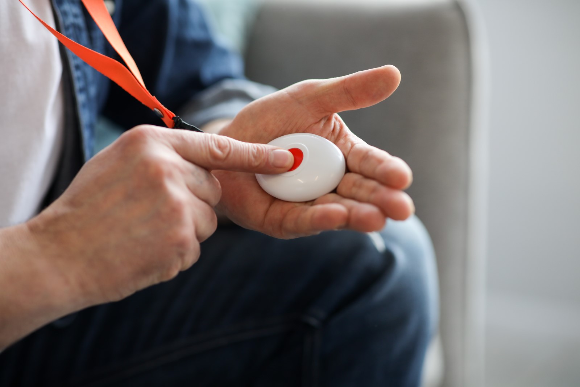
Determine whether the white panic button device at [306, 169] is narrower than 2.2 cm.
No.

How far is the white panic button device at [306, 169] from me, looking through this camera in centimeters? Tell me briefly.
Close to 37.6 cm.

